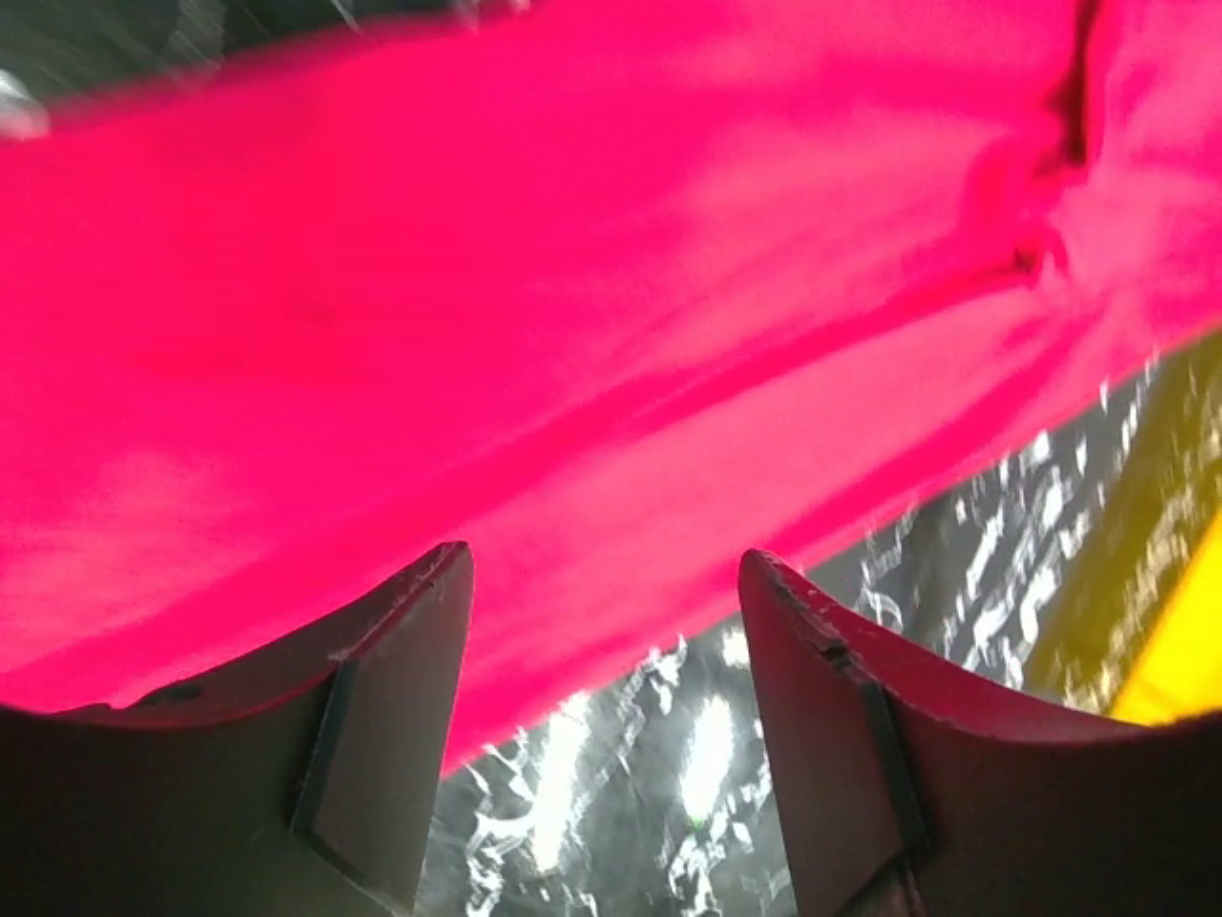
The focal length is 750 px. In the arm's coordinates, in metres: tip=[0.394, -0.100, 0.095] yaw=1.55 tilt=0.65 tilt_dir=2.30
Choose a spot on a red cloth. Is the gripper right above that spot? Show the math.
Red cloth: pixel (621, 295)
Going straight down, the gripper lands at: (471, 429)
Error right in the picture ≈ 0.045 m
Error up in the picture ≈ 0.034 m
Picture right, in the arm's axes = (cos(yaw), sin(yaw)) = (cos(1.55), sin(1.55)) = (0.021, 1.000)
Picture up, in the arm's axes = (-sin(yaw), cos(yaw)) = (-1.000, 0.021)
Move = error right × picture right + error up × picture up = 0.045 × (0.021, 1.000) + 0.034 × (-1.000, 0.021) = (-0.033, 0.046) m
Goal = tip + move = (0.394, -0.100) + (-0.033, 0.046) = (0.361, -0.054) m
Length of the move = √((-0.033)² + 0.046²) = 0.057 m
Lined up (within 0.02 m)? 0.057 ≥ 0.02, so no
